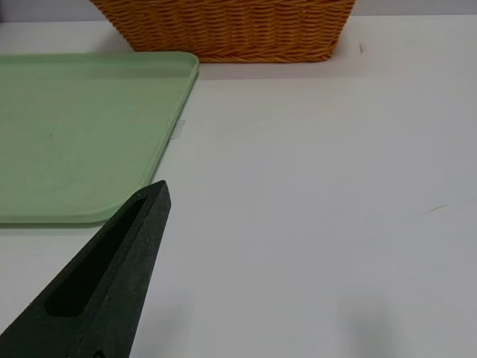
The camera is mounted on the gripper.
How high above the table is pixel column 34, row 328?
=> 11.1 cm
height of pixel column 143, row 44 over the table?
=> 2.4 cm
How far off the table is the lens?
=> 17.4 cm
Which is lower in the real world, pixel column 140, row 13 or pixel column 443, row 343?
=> Pixel column 443, row 343
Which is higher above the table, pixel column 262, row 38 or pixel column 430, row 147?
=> Pixel column 262, row 38
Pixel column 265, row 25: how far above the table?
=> 4.6 cm
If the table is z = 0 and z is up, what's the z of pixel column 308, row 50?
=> 1.7 cm
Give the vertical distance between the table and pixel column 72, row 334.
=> 11.1 cm
